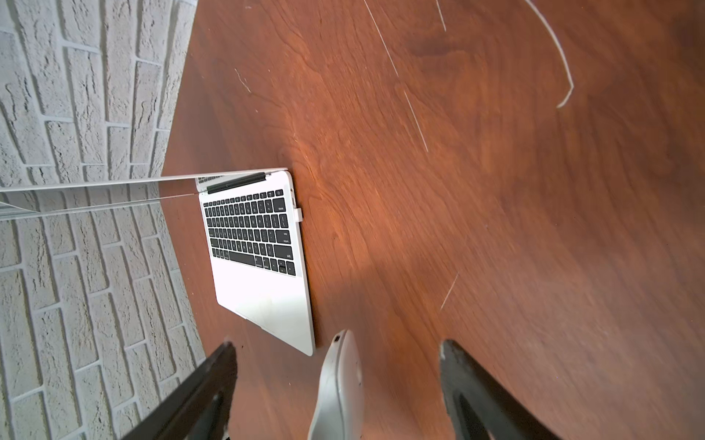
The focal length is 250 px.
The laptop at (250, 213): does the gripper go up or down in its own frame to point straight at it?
Move down.
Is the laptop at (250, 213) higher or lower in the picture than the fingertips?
The laptop at (250, 213) is higher in the picture.
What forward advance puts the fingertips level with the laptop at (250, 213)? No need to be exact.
About 27 centimeters, forward only.
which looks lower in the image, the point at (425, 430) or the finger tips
In the image, the point at (425, 430) appears lower than the finger tips.
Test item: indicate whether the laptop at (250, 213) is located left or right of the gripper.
Left.
